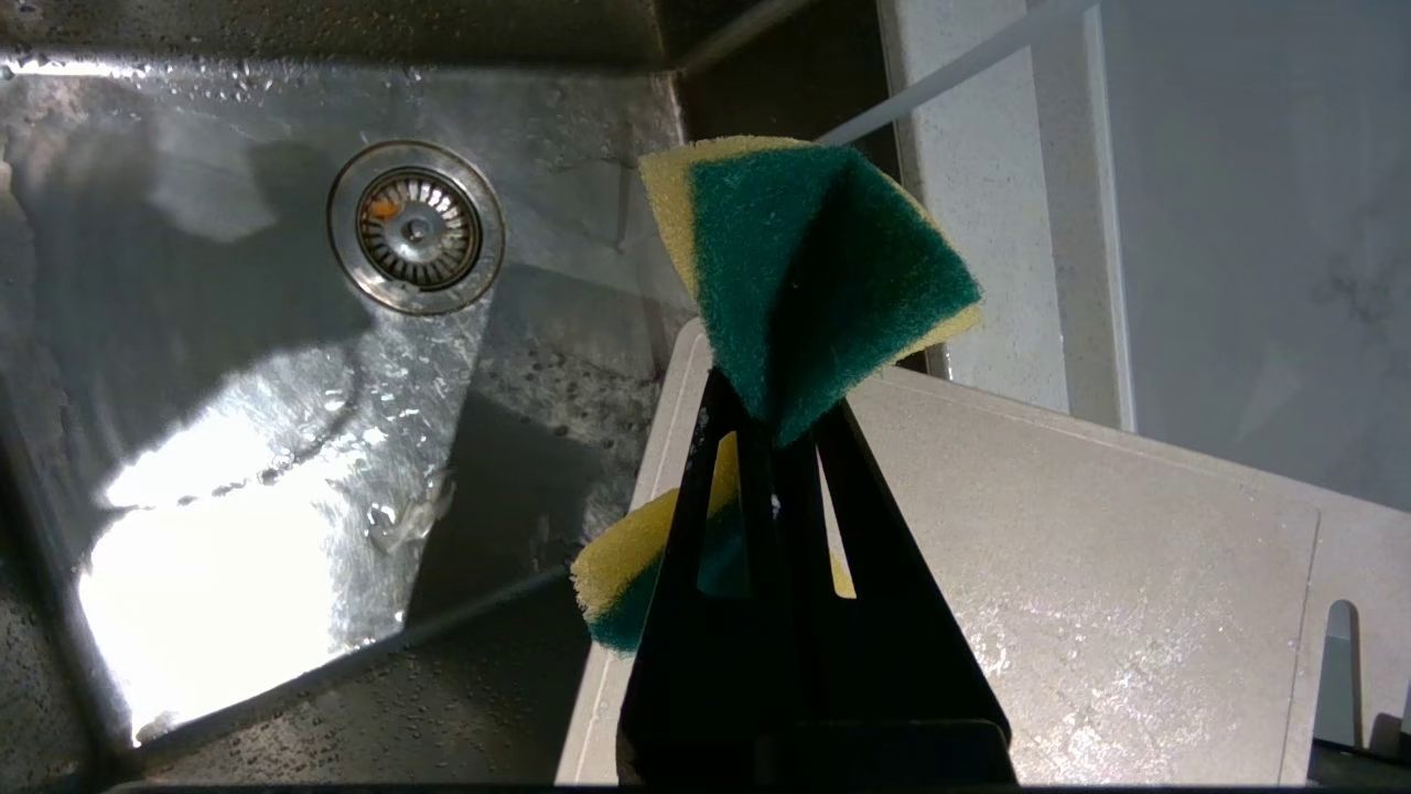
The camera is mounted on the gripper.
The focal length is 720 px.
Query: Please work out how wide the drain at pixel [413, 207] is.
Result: 11.6cm
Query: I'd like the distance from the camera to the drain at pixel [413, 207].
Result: 50.1cm
